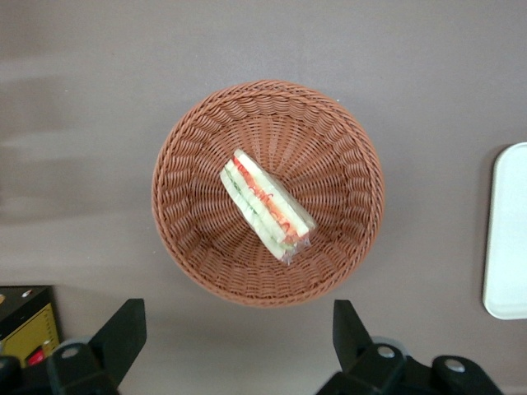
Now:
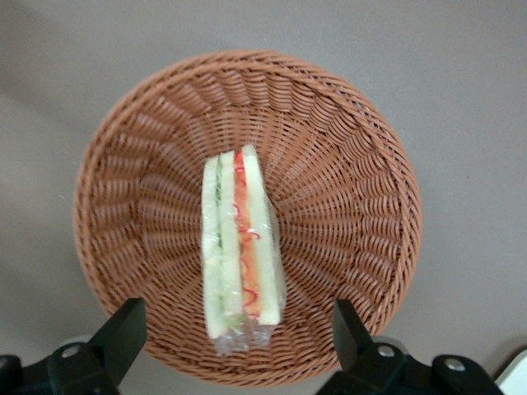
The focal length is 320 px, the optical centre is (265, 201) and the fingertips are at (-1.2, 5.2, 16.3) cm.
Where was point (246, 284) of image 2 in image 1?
[280, 222]
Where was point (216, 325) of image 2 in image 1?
[277, 251]
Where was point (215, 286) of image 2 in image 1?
[265, 233]
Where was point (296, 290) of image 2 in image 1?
[322, 216]
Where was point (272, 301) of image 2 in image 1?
[298, 221]
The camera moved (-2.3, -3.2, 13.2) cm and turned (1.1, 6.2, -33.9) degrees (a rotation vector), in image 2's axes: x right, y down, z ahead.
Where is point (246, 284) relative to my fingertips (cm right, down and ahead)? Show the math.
Match in image 1: (280, 222)
Lens distortion: small
With the camera's turn undone = (280, 222) rotated by (-1.1, -6.2, 33.9) degrees = (231, 223)
Parallax in y = 223 - 284 = -61 px
Pixels from centre = 223 - 201 = 22 px
Depth = (focal length * move down - pixels from centre * move ahead) / parallax = (320 * (-3.2) - 22 * 13.2) / (-61) = (-1024 - 290.4) / (-61) = -1314.4 / (-61) = 21.5 cm
Right of the camera = (x - centre x) * depth / focal length = (246 - 265) * 21.5 / 320 = -1.3 cm
Down from the camera = (y - centre y) * depth / focal length = (284 - 201) * 21.5 / 320 = 5.6 cm
From the fingertips = (right, down, depth) - fingertips = (-1.3, 5.6, 21.5) - (-1.2, 5.2, 16.3) = (-0.1, 0.4, 5.2) cm
Would closing now pinch that exact spot? no
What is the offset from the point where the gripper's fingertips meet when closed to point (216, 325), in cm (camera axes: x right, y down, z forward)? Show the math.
Match in image 1: (277, 251)
Lens distortion: small
With the camera's turn undone = (277, 251) rotated by (-1.1, -6.2, 33.9) degrees = (212, 245)
Parallax in y = 245 - 325 = -80 px
Pixels from centre = 245 - 201 = 44 px
Depth = (focal length * move down - pixels from centre * move ahead) / parallax = (320 * (-3.2) - 44 * 13.2) / (-80) = (-1024 - 580.8) / (-80) = -1604.8 / (-80) = 20.1 cm
Right of the camera = (x - centre x) * depth / focal length = (216 - 265) * 20.1 / 320 = -3.1 cm
Down from the camera = (y - centre y) * depth / focal length = (325 - 201) * 20.1 / 320 = 7.8 cm
From the fingertips = (right, down, depth) - fingertips = (-3.1, 7.8, 20.1) - (-1.2, 5.2, 16.3) = (-1.9, 2.6, 3.8) cm
Would closing now pinch that exact spot? no
